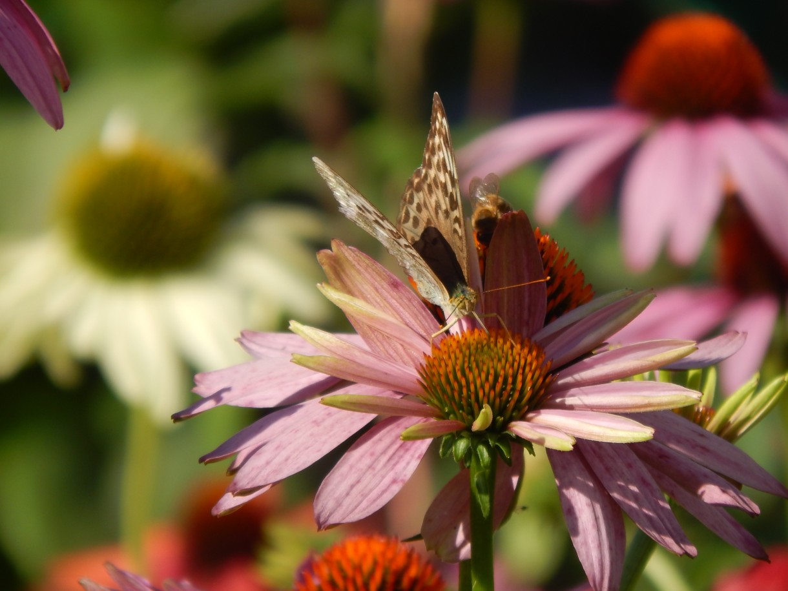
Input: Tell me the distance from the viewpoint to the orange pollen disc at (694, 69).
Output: 39.9 centimeters
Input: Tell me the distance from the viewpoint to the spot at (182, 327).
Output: 43.5 centimeters
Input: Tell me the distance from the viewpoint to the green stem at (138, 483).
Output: 39.2 centimeters
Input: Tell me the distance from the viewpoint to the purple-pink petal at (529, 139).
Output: 39.5 centimeters
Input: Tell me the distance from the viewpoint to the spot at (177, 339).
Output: 43.5 centimeters
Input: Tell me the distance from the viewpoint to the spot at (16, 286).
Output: 44.1 centimeters
